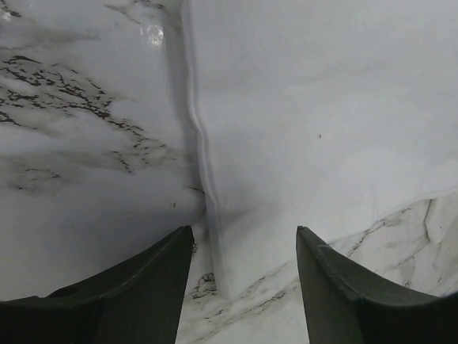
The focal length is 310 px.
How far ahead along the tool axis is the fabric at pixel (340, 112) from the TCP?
~6.4 centimetres
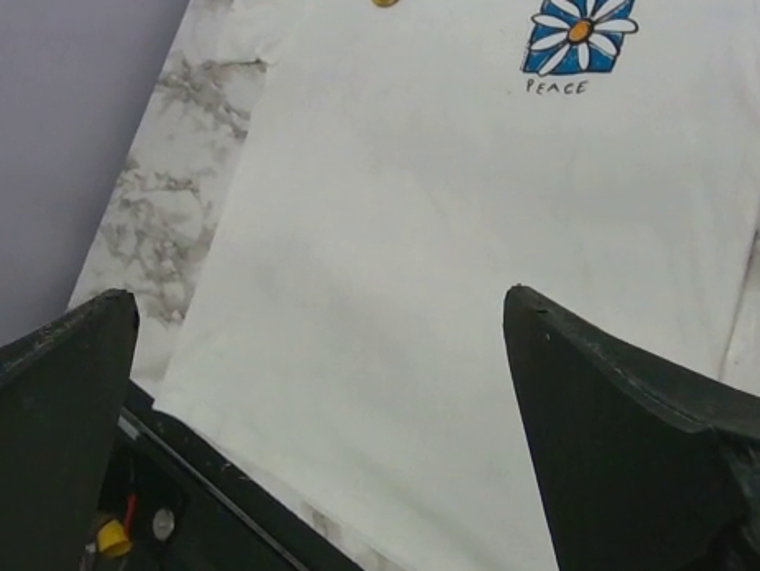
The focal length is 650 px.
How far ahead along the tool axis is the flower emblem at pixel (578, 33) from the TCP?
~34.3 centimetres
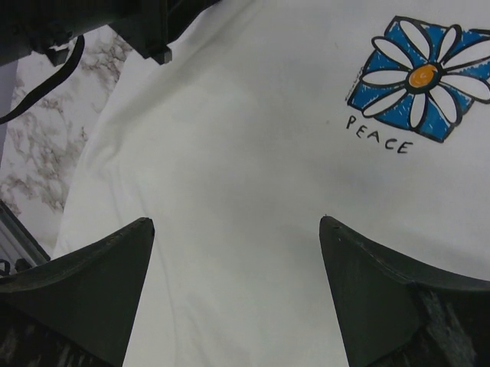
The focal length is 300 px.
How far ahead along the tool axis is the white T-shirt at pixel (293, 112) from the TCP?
~12.6 centimetres
